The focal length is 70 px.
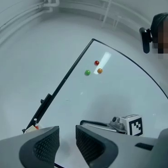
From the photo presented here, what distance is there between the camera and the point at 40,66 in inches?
15.24

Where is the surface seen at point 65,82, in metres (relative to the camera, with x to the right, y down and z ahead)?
(-0.104, -0.012, 0.380)

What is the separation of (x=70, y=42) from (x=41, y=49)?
9.33 inches

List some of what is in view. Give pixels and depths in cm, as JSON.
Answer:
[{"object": "whiteboard", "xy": [120, 92], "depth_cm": 42.5}]

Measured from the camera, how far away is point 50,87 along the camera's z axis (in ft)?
1.15

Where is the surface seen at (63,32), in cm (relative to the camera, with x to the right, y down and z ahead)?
(-16.4, -49.4, 56.4)

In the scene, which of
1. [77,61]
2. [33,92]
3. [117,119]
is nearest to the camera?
[117,119]

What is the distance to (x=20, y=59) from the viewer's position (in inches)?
15.06

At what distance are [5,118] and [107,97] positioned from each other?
63.9 cm

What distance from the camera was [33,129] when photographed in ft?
0.69

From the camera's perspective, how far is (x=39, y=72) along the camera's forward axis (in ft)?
1.22

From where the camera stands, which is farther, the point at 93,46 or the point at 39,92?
the point at 93,46

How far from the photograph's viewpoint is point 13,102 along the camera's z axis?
0.867 feet

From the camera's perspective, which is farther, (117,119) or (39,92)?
(39,92)

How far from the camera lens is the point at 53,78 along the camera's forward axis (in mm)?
373

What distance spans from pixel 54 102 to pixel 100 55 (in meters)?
0.45

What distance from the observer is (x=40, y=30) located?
0.55m

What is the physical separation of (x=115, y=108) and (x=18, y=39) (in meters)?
1.07
